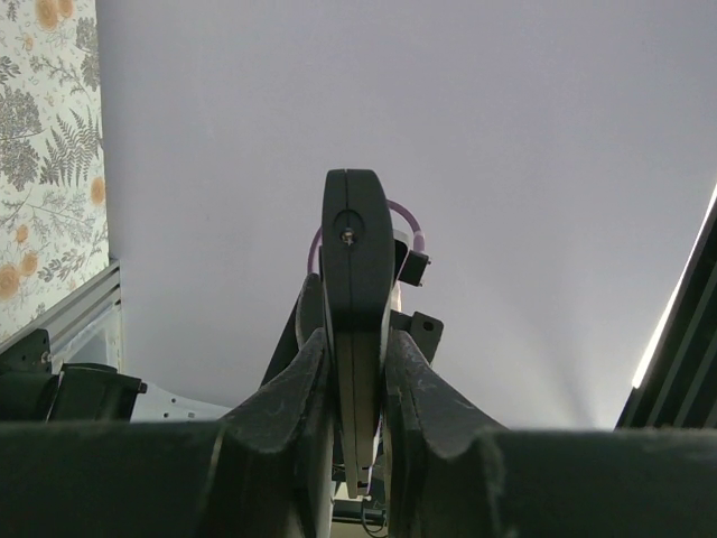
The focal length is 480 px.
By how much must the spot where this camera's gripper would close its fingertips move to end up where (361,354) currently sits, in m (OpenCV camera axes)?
(-0.001, -0.003, -0.051)

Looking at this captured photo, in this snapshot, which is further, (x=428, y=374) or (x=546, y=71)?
(x=546, y=71)

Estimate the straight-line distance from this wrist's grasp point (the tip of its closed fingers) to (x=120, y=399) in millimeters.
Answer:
444

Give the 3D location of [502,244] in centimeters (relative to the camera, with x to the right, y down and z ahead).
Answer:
(23.6, -3.9, 78.3)

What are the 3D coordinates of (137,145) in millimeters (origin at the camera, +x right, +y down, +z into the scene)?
(-334, -187, 734)

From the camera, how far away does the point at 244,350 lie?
86.1 centimetres

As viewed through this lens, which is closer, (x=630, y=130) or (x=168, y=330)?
(x=630, y=130)

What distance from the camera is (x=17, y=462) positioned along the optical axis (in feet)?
0.10

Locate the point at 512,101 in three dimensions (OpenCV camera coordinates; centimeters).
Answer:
(22.8, -24.7, 70.6)

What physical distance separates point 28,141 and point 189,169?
23.5cm

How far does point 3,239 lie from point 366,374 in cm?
56.6

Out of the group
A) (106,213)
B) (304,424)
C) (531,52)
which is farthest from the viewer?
(106,213)

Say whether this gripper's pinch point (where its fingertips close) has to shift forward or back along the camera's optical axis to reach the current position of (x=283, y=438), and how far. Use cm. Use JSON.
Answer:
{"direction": "back", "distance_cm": 8.5}

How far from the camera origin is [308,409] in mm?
81

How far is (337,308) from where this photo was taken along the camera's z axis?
92 mm

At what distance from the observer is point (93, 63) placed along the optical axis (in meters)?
0.66

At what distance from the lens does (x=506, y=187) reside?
0.75 m

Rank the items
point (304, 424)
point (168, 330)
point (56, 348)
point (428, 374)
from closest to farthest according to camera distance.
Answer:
point (304, 424)
point (428, 374)
point (56, 348)
point (168, 330)

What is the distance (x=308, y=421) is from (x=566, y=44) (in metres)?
0.76

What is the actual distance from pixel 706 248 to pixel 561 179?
6.308ft

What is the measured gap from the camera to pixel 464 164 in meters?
0.74

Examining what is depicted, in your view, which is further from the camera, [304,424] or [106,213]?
[106,213]

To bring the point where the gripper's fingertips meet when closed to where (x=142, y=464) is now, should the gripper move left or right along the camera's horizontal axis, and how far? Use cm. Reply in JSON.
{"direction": "left", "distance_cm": 1.6}

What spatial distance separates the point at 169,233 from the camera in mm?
785

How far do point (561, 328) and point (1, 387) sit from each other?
0.80m

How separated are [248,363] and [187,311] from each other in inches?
5.58

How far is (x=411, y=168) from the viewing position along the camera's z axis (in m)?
0.74
